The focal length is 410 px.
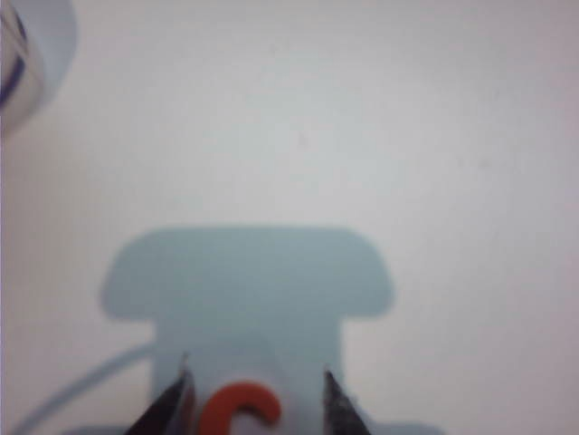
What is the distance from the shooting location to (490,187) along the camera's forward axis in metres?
0.13

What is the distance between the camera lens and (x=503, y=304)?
0.408ft

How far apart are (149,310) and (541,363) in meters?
0.12

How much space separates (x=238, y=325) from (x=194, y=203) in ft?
0.13

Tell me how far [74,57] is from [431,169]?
125 mm

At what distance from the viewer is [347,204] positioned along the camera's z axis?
0.427 ft

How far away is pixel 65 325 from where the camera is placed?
11.8 centimetres

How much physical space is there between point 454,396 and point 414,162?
7.1cm

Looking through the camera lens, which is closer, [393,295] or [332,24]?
[393,295]

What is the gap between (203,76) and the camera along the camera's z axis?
139 mm

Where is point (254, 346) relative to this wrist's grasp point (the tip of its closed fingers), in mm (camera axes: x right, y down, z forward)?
(-3, 0, 22)

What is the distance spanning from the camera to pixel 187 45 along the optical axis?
0.14 metres

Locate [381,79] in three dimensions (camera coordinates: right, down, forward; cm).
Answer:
(3.0, -4.7, 14.2)

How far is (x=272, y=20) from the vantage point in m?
0.15

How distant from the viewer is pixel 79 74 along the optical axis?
13.7 centimetres

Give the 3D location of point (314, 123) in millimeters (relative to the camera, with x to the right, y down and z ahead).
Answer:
(7, -31, 137)

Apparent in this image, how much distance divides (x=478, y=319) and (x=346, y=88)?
0.09m

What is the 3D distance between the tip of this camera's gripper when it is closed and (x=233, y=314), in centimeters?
2.7

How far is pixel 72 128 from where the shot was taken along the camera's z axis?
0.13m

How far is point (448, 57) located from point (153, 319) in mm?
130

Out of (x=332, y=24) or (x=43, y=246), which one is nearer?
(x=43, y=246)

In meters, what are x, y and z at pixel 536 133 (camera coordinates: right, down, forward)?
(0.081, -0.028, 0.139)

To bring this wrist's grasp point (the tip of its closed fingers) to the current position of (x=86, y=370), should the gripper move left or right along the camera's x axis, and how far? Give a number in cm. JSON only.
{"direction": "left", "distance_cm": 4.9}
